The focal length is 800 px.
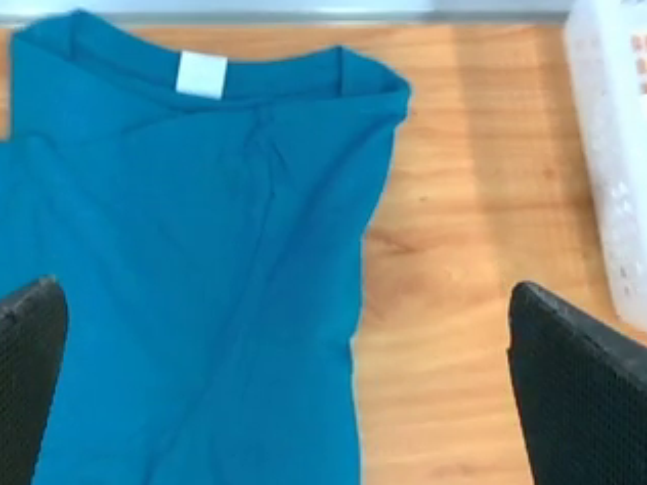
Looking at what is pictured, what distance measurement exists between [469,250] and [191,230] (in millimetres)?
159

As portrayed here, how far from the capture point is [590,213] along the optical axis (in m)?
0.484

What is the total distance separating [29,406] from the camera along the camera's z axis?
129 millimetres

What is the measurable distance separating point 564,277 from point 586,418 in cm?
37.4

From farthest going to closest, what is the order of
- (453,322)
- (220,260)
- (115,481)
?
(453,322) > (220,260) > (115,481)

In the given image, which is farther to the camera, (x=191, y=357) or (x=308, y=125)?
(x=308, y=125)

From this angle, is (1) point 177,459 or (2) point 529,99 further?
(2) point 529,99

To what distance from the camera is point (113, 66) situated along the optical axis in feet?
1.413

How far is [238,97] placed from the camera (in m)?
0.444

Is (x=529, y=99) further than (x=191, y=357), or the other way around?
(x=529, y=99)

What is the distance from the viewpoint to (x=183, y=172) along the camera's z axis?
0.428m

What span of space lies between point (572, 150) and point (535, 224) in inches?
2.11

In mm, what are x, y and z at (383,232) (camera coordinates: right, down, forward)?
(34, -6, 452)

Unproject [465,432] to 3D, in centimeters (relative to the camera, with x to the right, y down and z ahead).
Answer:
(7.7, 10.3, 44.3)

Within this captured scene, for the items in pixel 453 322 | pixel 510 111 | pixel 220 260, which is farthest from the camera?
pixel 510 111

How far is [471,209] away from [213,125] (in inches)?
6.14

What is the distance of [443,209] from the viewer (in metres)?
0.463

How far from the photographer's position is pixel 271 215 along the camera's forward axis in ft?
1.409

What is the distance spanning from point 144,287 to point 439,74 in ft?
0.703

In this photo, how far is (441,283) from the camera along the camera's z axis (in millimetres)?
455

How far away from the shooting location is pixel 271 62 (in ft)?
1.488

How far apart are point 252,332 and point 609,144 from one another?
0.213 m

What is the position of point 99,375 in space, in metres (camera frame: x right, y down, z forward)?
(-0.113, 0.067, 0.402)
